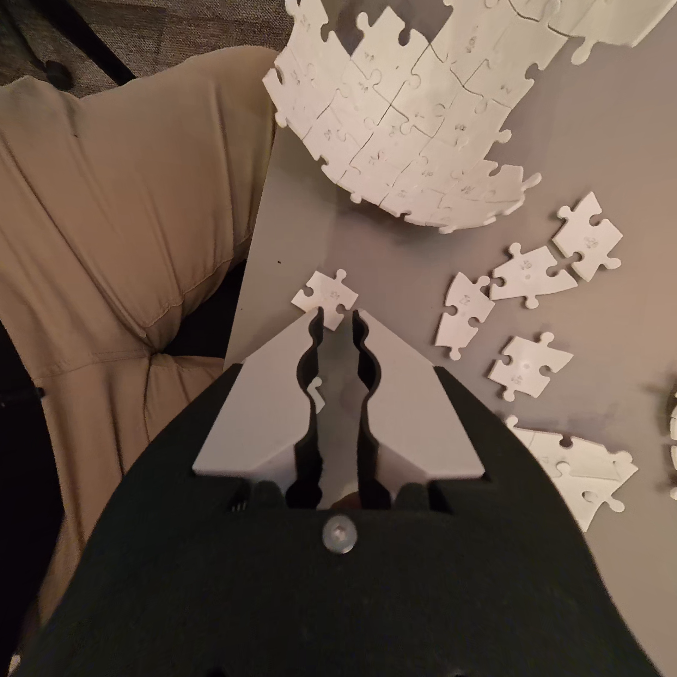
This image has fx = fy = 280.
depth to the curved puzzle shell @ (403,121) (centimetres) ... 13.8
camera proximity the spot at (275,430) vs the spot at (602,3) ... spot at (275,430)
range to the spot at (119,34) (centimetres) ... 93.8
camera-to-spot at (236,191) distance (centimetres) ... 27.5
the spot at (511,498) camera range (centimetres) ... 5.9
relative depth the spot at (202,48) wrt the spot at (643,461) (centimetres) ... 75.5
